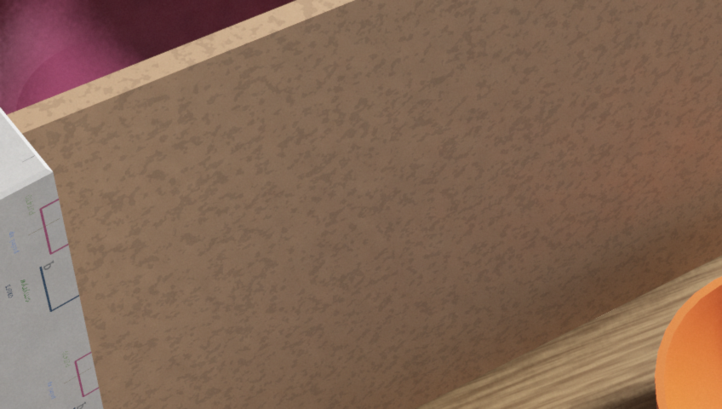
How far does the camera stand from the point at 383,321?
543mm

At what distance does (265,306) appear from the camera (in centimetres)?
49.9

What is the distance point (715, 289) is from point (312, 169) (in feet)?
0.614

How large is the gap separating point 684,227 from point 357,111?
0.202 m

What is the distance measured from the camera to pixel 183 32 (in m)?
0.604

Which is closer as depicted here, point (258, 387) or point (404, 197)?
point (404, 197)

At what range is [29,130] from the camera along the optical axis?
0.391 m

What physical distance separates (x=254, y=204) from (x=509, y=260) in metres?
0.129

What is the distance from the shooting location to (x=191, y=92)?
412mm

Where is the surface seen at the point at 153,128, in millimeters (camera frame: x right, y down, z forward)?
(-52, -19, 414)

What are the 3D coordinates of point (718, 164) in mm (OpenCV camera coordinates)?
(128, -15, 589)

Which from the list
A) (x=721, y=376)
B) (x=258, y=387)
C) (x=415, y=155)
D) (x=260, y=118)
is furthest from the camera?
(x=721, y=376)

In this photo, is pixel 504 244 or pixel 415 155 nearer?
pixel 415 155

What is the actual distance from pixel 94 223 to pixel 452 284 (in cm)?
15.9

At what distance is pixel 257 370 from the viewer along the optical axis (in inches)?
20.59

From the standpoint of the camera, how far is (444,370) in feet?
1.938

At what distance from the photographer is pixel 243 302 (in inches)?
19.34

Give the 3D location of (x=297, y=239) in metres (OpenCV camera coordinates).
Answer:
(-0.019, 0.010, 0.482)

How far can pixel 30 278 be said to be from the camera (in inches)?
12.21

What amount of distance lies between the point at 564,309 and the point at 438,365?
5.5 centimetres

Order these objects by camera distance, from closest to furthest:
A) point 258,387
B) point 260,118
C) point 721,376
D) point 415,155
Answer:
point 260,118 < point 415,155 < point 258,387 < point 721,376

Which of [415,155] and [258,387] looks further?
[258,387]

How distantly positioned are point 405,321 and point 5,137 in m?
0.270
